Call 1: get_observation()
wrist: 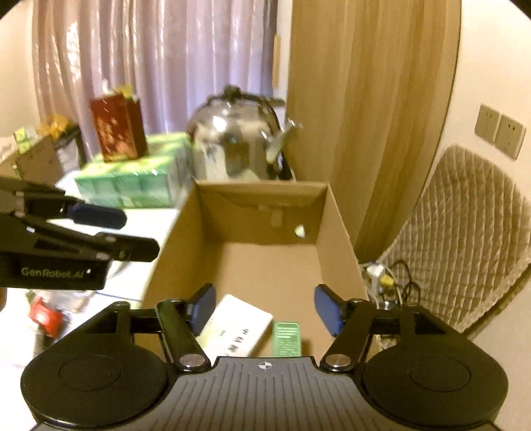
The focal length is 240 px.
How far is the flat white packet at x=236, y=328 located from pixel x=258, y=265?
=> 5.3 inches
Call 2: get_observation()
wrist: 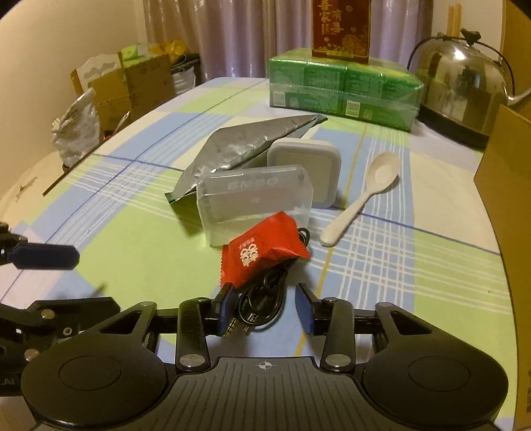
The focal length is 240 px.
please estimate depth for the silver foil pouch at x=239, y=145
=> 8.4 inches
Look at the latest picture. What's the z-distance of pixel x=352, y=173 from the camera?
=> 10.4 inches
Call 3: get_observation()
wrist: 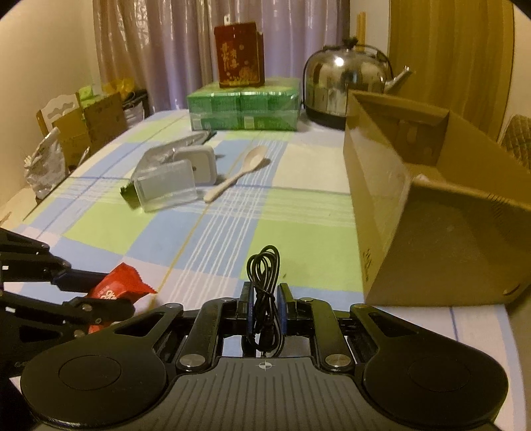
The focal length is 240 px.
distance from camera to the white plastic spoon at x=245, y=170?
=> 15.6 inches
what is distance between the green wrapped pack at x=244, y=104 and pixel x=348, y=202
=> 13.2 inches
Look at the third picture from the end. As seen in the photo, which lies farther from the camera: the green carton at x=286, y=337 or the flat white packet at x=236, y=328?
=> the flat white packet
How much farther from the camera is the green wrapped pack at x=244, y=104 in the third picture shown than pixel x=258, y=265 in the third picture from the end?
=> 3.6 inches
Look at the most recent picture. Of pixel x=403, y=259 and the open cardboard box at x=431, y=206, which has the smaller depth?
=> the open cardboard box at x=431, y=206
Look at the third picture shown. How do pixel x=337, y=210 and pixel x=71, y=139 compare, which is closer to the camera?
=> pixel x=337, y=210
